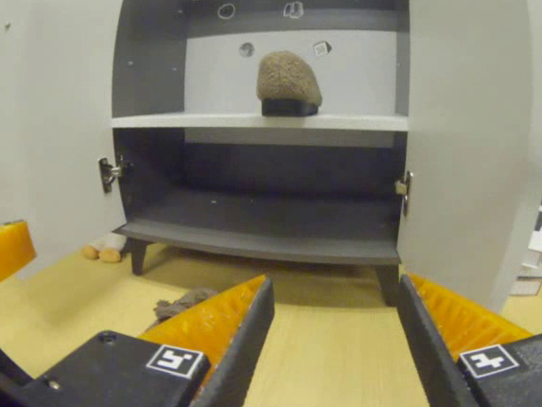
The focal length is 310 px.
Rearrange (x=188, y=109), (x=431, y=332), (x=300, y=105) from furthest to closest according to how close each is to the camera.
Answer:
(x=188, y=109) > (x=300, y=105) > (x=431, y=332)

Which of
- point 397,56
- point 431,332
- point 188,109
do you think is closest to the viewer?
point 431,332

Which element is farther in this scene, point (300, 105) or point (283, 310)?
point (283, 310)

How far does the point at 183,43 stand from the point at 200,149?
32.9 centimetres

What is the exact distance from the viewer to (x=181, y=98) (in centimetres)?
72.5

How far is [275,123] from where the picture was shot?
16.05 inches

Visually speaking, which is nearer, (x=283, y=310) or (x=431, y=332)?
(x=431, y=332)

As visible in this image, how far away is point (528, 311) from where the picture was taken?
1.569 feet

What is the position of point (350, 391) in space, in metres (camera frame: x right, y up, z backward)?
(0.101, -0.347, -0.388)

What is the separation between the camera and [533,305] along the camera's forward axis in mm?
490

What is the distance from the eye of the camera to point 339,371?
0.431m

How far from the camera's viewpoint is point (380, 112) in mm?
642

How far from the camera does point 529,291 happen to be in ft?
1.758

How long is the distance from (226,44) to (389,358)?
852mm

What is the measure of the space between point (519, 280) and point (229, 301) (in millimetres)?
762

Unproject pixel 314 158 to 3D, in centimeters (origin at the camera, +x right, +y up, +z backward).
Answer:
(10.9, 12.8, -75.4)

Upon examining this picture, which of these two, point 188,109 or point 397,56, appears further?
point 188,109

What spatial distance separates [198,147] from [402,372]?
76.0 cm

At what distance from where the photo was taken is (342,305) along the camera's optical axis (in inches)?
23.43

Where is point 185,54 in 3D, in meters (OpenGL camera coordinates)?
(-0.246, 0.429, -0.697)

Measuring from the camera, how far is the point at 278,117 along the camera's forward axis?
1.324 ft

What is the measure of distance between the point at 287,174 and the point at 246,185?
11.8 cm

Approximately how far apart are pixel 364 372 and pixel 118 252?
65.9 centimetres
